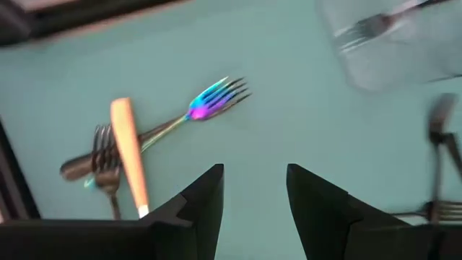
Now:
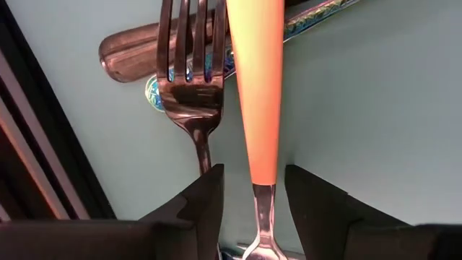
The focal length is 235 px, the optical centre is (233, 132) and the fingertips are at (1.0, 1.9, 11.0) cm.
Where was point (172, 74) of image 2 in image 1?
[98, 171]
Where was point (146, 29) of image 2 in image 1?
[85, 157]
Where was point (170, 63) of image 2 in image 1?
[97, 167]
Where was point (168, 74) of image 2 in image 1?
[96, 172]
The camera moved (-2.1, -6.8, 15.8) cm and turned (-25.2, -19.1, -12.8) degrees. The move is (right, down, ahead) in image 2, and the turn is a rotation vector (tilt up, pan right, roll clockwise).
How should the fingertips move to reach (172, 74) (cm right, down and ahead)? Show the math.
Same point in image 1: (98, 171)
Lens distortion: small
Without the rotation = (98, 171) rotated by (25.2, 19.1, 12.8) degrees = (191, 46)
Disparity in y = 46 − 74 = -28 px
Pixels from centre = 46 − 132 = -86 px
Depth = (focal length × move down − pixels from centre × move ahead) ÷ disparity = (235 × (-6.8) − (-86) × 15.8) ÷ (-28) = (-1598 − (-1358.8)) ÷ (-28) = -239.2 ÷ (-28) = 8.5 cm
Right of the camera = (x − centre x) × depth ÷ focal length = (172 − 233) × 8.5 ÷ 235 = -2.2 cm
Down from the camera = (y − centre y) × depth ÷ focal length = (74 − 132) × 8.5 ÷ 235 = -2.1 cm
Offset = (right, down, depth) − fingertips = (-2.2, -2.1, 8.5) − (1.0, 1.9, 11.0) = (-3.2, -4.0, -2.5) cm
Between the fingers? no
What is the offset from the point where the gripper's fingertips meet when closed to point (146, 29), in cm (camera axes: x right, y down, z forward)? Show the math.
Same point in image 1: (85, 157)
Lens distortion: small, but the parallax is too slight for a reliable depth
Depth by eye ≈ 9.7 cm
Right of the camera = (x − centre x) × depth ÷ focal length = (146 − 233) × 9.7 ÷ 235 = -3.6 cm
Down from the camera = (y − centre y) × depth ÷ focal length = (29 − 132) × 9.7 ÷ 235 = -4.3 cm
Offset = (right, down, depth) − fingertips = (-3.6, -4.3, 9.7) − (1.0, 1.9, 11.0) = (-4.6, -6.2, -1.3) cm
Between the fingers? no
